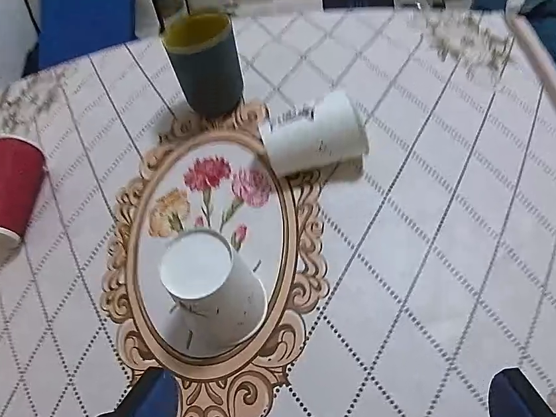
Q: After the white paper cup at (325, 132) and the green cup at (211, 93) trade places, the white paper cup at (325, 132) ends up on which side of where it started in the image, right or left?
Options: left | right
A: left
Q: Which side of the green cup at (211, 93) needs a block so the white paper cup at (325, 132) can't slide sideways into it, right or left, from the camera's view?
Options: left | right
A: right
